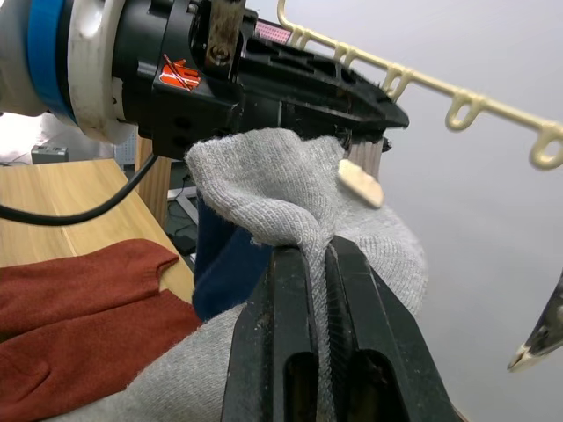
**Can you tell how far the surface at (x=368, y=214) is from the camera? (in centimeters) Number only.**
12.4

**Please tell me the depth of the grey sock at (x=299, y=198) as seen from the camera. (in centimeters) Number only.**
10.6

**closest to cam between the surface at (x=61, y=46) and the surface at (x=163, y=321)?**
surface at (x=61, y=46)

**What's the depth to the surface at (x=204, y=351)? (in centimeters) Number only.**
10.0

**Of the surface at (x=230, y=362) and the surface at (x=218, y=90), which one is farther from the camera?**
surface at (x=218, y=90)

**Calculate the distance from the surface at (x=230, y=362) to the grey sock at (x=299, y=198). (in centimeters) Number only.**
5.6

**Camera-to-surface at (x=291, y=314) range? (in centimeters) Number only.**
6.6

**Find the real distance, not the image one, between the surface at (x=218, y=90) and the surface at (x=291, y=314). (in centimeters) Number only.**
8.1

